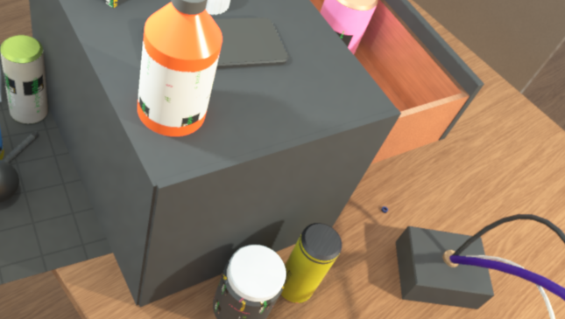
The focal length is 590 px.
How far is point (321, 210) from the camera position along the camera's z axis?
0.815 m

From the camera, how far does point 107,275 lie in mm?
773

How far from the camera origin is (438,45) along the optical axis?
0.825 meters

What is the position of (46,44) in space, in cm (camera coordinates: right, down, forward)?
(-31.7, -15.5, 79.4)

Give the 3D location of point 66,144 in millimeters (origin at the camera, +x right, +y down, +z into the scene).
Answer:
(-319, -22, 872)

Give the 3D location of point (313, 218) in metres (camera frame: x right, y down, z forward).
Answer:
(0.043, 0.082, 0.824)

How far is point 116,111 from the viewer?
0.593 m

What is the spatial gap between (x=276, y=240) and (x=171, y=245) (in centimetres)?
19.8

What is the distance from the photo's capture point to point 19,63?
0.783 metres

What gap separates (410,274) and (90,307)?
435mm

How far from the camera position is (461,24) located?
2.119 metres

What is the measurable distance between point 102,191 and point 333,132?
0.305m

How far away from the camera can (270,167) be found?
0.633 metres

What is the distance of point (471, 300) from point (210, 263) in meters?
0.385

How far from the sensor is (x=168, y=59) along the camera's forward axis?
51.2 centimetres

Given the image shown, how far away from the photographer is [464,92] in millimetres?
805
